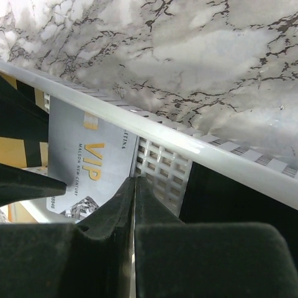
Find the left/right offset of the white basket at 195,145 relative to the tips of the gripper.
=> 0.9 inches right.
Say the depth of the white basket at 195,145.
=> 3.2 inches.
